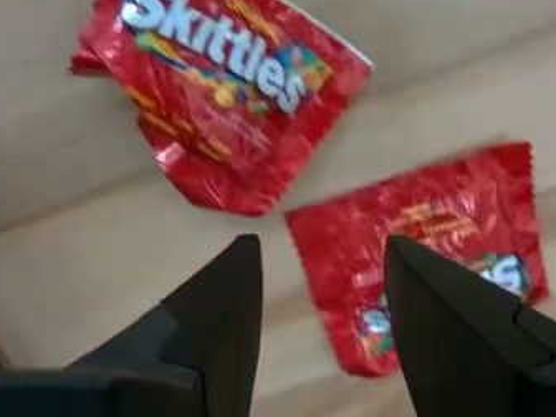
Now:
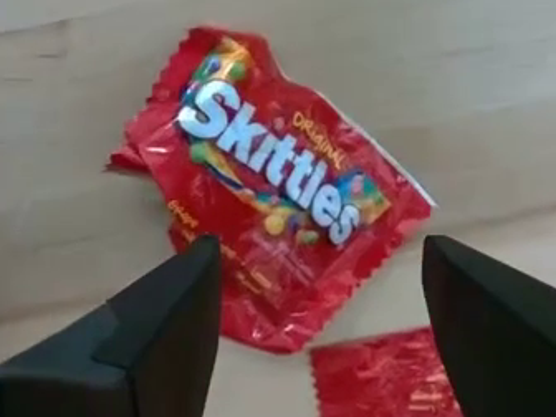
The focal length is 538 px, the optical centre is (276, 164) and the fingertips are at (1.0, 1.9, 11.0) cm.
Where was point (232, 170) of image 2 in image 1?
[176, 53]
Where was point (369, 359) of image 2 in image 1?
[339, 215]
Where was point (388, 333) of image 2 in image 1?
[351, 189]
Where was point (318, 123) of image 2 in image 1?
[252, 4]
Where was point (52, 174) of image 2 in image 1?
[26, 87]
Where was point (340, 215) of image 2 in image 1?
[285, 85]
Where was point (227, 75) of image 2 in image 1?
out of view
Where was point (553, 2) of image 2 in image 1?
out of view
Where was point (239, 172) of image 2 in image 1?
[182, 54]
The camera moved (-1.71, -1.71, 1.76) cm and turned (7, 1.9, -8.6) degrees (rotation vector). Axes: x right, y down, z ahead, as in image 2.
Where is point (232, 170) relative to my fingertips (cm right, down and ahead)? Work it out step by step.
Match in image 1: (176, 53)
Lens distortion: small
Without the rotation = (176, 53) rotated by (-7, -1.9, 8.6) degrees = (172, 105)
Shift in y = 105 − 170 = -65 px
Pixels from centre = 105 − 164 = -59 px
Depth = (focal length × move down − pixels from centre × move ahead) / shift = (538 × (-1.71) − (-59) × 1.76) / (-65) = (-919.98 − (-103.84)) / (-65) = -816.14 / (-65) = 12.6 cm
Right of the camera = (x − centre x) × depth / focal length = (232 − 276) × 12.6 / 538 = -1.0 cm
Down from the camera = (y − centre y) × depth / focal length = (170 − 164) × 12.6 / 538 = 0.1 cm
Offset = (right, down, depth) − fingertips = (-1.0, 0.1, 12.6) − (1.0, 1.9, 11.0) = (-2.0, -1.8, 1.6) cm
Would the fingertips close on that exact spot? no
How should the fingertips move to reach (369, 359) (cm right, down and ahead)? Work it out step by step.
Match in image 1: (339, 215)
Lens distortion: small
Without the rotation = (339, 215) rotated by (-7, -1.9, 8.6) degrees = (309, 290)
Shift in y = 290 − 359 = -69 px
Pixels from centre = 290 − 164 = 126 px
Depth = (focal length × move down − pixels from centre × move ahead) / shift = (538 × (-1.71) − 126 × 1.76) / (-69) = (-919.98 − 221.76) / (-69) = -1141.74 / (-69) = 16.5 cm
Right of the camera = (x − centre x) × depth / focal length = (369 − 276) × 16.5 / 538 = 2.9 cm
Down from the camera = (y − centre y) × depth / focal length = (359 − 164) × 16.5 / 538 = 6.0 cm
Offset = (right, down, depth) − fingertips = (2.9, 6.0, 16.5) − (1.0, 1.9, 11.0) = (1.9, 4.1, 5.5) cm
Would the fingertips close on that exact spot? no
